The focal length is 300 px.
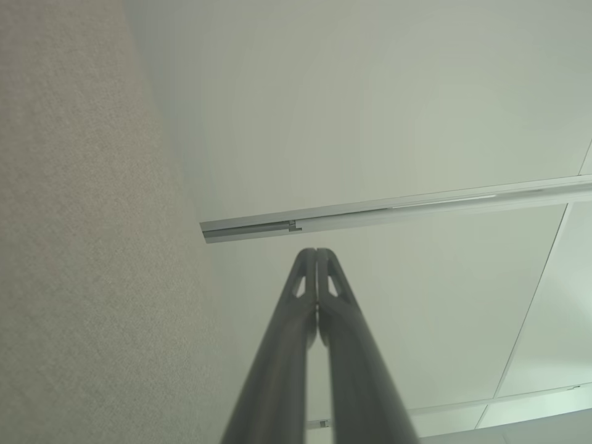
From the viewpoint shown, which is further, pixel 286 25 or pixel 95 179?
pixel 286 25

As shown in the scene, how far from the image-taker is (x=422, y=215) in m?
0.799

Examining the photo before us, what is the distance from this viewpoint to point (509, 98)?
25.80 inches

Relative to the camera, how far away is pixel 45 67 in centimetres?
19.1

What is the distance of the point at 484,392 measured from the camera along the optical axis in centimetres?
118.7

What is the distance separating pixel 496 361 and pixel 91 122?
1454mm

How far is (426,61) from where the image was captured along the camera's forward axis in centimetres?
61.5

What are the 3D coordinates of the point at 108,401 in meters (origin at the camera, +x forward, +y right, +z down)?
(0.194, -0.120, 0.115)

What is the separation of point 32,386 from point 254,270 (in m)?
0.705

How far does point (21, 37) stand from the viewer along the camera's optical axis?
17.5 centimetres

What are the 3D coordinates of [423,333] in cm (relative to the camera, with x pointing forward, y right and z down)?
(100.6, 44.7, 39.3)

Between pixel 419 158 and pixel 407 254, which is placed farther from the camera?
pixel 407 254

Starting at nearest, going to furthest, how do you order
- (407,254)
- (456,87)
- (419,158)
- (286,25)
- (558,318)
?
(286,25)
(456,87)
(419,158)
(407,254)
(558,318)

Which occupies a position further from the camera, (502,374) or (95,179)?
(502,374)

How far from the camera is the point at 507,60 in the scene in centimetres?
61.6

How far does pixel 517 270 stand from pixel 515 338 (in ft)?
1.172

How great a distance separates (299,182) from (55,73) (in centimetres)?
55.8

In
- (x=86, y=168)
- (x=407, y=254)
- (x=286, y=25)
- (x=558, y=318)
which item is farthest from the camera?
(x=558, y=318)

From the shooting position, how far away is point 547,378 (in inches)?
43.21

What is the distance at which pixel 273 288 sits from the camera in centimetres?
88.3

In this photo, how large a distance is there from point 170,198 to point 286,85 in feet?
1.312

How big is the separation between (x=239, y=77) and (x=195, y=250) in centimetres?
39.2

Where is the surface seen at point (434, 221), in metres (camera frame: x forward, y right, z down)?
(0.809, 0.384, -0.001)
